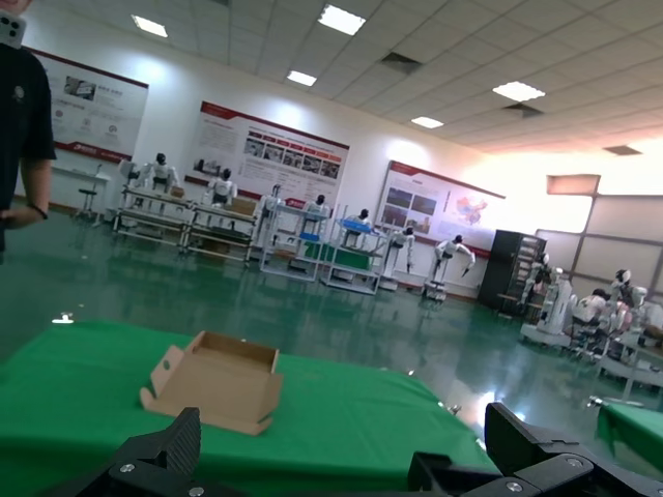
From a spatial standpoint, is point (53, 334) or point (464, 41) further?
point (464, 41)

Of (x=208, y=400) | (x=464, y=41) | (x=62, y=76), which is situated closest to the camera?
(x=208, y=400)

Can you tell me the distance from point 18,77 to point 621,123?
6.41 metres

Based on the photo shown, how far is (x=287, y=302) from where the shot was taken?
4848 millimetres

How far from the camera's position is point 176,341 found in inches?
47.96

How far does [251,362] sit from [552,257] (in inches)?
303.33

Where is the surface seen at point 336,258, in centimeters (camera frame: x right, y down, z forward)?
(12.0, 18.8, 665.8)

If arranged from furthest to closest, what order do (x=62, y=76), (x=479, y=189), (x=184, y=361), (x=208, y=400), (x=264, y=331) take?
1. (x=479, y=189)
2. (x=62, y=76)
3. (x=264, y=331)
4. (x=184, y=361)
5. (x=208, y=400)

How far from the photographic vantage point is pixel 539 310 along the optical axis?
22.227 ft

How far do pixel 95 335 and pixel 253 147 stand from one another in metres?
6.27

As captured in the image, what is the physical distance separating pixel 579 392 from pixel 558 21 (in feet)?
12.10

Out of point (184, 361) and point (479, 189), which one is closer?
point (184, 361)

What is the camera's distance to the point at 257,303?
4.48 m

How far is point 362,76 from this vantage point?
594.6 cm

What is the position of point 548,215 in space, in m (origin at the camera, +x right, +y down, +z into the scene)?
(4.236, -0.596, 7.786)

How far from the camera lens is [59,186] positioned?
619.8cm

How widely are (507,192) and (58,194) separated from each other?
26.331 feet

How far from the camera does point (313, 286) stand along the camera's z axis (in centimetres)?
616.1

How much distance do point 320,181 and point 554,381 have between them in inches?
186.15

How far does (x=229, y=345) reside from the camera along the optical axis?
47.67 inches

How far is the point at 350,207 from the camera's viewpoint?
7.46 metres

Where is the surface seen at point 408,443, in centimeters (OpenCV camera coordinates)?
(19.4, 47.9, 98.2)

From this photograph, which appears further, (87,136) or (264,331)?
(87,136)
